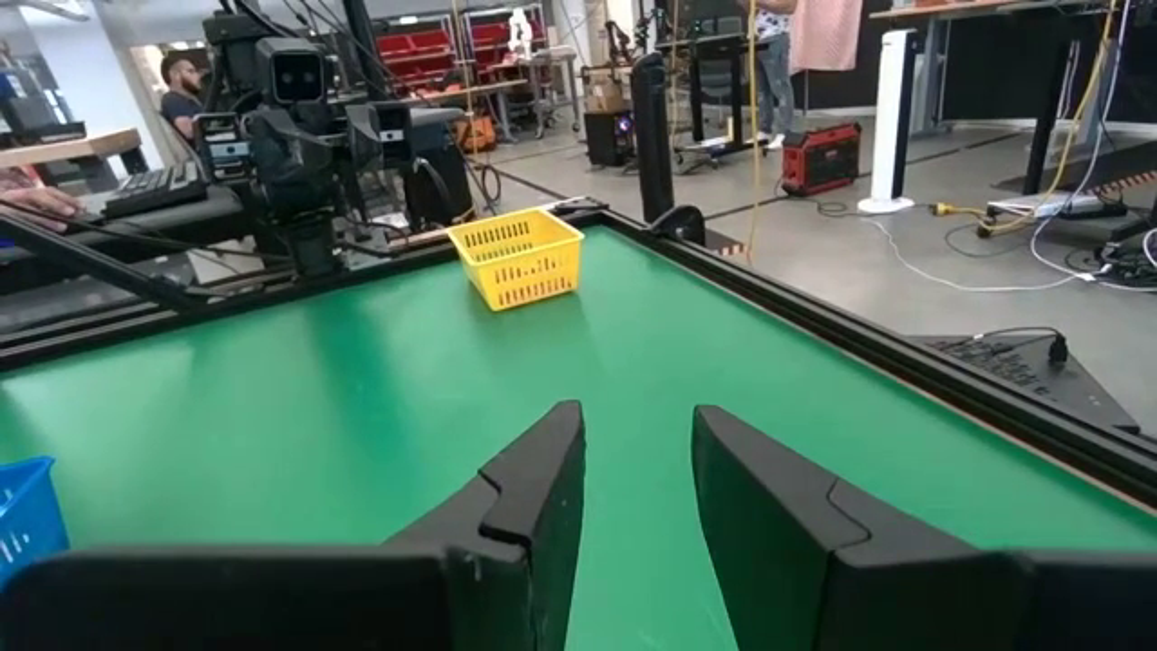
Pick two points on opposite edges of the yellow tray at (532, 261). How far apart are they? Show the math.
Real size ≈ 11.3 cm
Opposite edges: (467, 271), (581, 242)
Size in pixels = √((581 − 467)² + (271 − 242)²) = 118 px
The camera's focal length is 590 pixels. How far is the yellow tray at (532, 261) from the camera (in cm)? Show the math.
Depth = focal length × real size ÷ size in pixels = 590 × 11.3 ÷ 118 = 56.5 cm
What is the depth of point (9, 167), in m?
1.088
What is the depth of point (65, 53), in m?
3.258
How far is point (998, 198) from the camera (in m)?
2.597
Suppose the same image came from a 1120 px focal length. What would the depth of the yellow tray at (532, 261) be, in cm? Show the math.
Depth = focal length × real size ÷ size in pixels = 1120 × 11.3 ÷ 118 = 107.3 cm
